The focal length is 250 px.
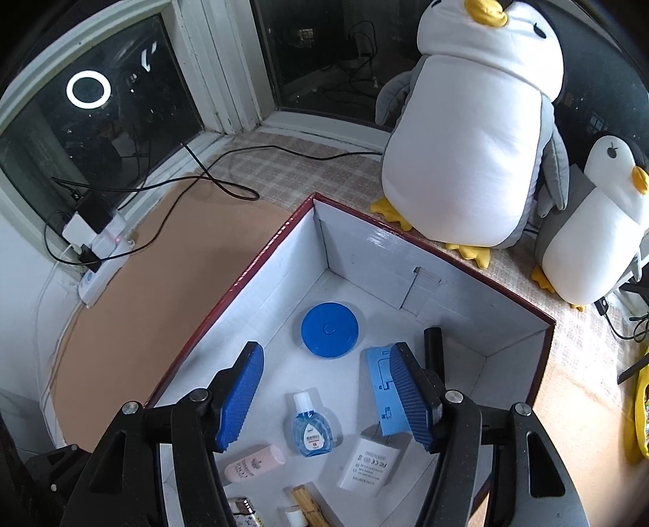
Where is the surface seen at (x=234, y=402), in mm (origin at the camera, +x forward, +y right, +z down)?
(75, -31, 42)

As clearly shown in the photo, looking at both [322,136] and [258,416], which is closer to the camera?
[258,416]

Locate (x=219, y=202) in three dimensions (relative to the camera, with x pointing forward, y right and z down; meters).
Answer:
(0.328, -0.155, -0.116)

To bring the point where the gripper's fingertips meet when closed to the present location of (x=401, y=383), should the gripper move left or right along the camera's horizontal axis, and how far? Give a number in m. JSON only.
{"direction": "right", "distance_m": 0.031}

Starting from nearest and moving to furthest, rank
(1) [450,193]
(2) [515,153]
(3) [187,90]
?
(2) [515,153] → (1) [450,193] → (3) [187,90]

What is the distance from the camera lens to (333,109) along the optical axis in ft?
1.206

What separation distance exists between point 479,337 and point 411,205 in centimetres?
14.2

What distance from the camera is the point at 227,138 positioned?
41.9 centimetres

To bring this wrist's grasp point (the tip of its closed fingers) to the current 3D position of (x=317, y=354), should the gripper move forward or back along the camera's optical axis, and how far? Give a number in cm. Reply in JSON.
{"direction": "forward", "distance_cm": 7.8}

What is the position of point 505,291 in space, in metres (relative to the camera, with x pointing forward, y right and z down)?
(0.122, 0.108, 0.006)

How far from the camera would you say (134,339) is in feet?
0.789

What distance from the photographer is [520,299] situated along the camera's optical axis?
0.118 m

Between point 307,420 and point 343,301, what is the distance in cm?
11.5

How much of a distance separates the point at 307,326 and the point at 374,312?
2.53 inches

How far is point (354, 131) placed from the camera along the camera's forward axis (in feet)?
1.147

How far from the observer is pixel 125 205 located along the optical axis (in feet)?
1.086

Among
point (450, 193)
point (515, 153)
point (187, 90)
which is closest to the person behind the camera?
point (515, 153)

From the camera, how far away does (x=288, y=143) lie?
0.382 meters

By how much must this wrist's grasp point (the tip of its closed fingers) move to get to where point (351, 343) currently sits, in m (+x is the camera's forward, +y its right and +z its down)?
(0.077, 0.021, 0.015)

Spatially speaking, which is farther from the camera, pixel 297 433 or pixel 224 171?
pixel 224 171

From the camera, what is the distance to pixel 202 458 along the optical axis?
0.150ft

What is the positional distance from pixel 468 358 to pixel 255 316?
19.2cm

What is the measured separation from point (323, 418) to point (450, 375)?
0.388ft

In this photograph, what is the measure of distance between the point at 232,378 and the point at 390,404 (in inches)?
5.40

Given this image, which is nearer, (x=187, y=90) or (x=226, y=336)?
(x=226, y=336)

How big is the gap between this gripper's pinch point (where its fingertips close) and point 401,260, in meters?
0.081

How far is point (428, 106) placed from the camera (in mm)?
160
